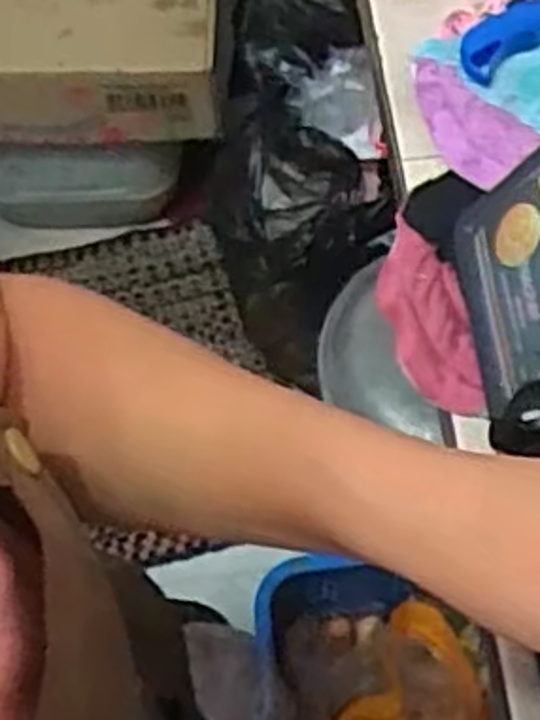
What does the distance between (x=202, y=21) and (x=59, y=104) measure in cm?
19.9

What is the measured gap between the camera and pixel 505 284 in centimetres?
54.3

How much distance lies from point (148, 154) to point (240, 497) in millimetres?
1132

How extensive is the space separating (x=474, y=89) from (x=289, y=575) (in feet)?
2.027

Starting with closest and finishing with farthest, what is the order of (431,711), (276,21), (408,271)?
(408,271) < (431,711) < (276,21)

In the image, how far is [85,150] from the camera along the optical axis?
1414mm

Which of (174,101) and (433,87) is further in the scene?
(174,101)

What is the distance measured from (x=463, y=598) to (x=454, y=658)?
0.860 m

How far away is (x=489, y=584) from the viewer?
29.9 centimetres

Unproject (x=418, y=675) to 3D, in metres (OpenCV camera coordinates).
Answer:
(0.149, 0.313, 1.126)

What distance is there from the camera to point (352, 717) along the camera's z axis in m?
1.132

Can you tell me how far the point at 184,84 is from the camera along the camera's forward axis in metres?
1.323

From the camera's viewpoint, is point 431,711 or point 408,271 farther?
point 431,711

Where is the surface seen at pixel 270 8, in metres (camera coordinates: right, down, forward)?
(0.001, -0.420, 1.300)

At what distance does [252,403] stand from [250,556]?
1.067m

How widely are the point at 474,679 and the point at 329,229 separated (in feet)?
1.572

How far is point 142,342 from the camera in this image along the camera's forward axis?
40.2cm

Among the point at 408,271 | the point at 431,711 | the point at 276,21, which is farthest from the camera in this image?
the point at 276,21

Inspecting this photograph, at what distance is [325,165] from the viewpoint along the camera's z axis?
1.194 metres

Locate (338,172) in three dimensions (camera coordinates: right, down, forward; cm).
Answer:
(7.5, -20.3, 118.8)

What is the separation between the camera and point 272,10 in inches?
51.23

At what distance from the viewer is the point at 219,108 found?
139.8 centimetres
